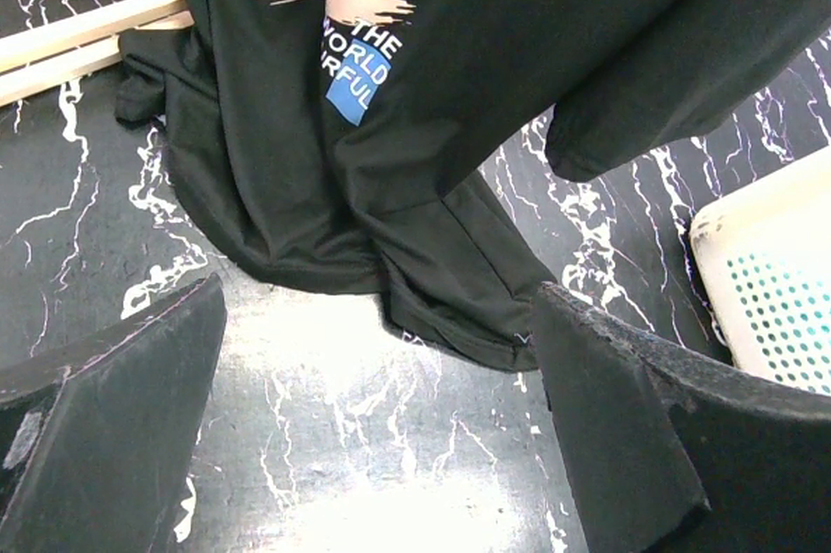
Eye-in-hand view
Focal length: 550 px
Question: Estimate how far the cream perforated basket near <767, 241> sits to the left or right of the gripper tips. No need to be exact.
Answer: 29 cm to the right.

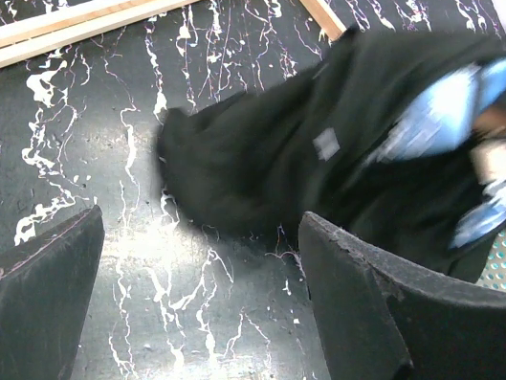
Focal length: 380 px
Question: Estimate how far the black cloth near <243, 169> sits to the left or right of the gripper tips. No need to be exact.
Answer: 4 cm to the right.

